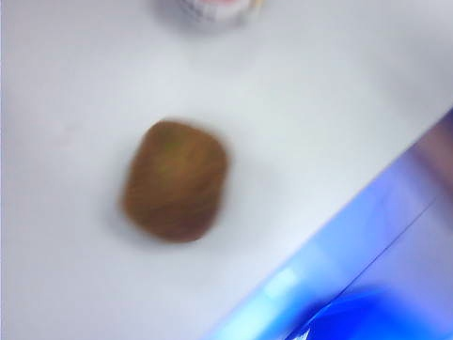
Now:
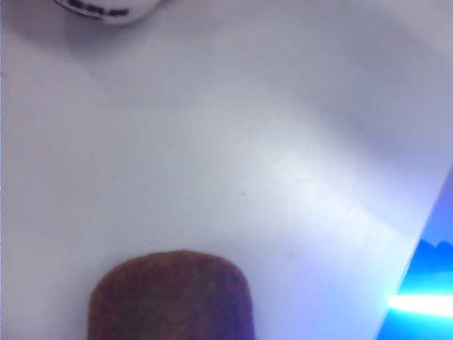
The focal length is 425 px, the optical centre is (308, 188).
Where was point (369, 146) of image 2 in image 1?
[345, 124]
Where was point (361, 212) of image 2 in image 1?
[327, 160]
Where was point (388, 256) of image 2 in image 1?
[337, 193]
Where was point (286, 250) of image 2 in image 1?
[270, 164]
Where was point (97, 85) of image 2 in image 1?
[194, 43]
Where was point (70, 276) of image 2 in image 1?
[143, 131]
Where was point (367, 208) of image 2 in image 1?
[331, 159]
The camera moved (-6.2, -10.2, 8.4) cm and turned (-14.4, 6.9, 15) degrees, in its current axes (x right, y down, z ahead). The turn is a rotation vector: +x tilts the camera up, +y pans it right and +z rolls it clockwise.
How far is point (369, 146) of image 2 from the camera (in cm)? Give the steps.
In image 1: (345, 124)
Lens distortion: small
Without the rotation = (345, 124) rotated by (14.4, -6.9, -15) degrees = (261, 8)
Disparity in y = 8 - 146 = -138 px
Pixels from centre = 8 - 188 = -180 px
Depth = (focal length · move down - pixels from centre · move ahead) / disparity = (425 · (-10.2) - (-180) · 8.4) / (-138) = (-4335 - (-1512)) / (-138) = -2823 / (-138) = 20.5 cm
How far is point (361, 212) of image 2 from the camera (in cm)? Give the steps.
In image 1: (327, 160)
Lens distortion: small
Without the rotation = (327, 160) rotated by (14.4, -6.9, -15) degrees = (253, 52)
Disparity in y = 52 - 212 = -160 px
Pixels from centre = 52 - 188 = -136 px
Depth = (focal length · move down - pixels from centre · move ahead) / disparity = (425 · (-10.2) - (-136) · 8.4) / (-160) = (-4335 - (-1142.4)) / (-160) = -3192.6 / (-160) = 20.0 cm
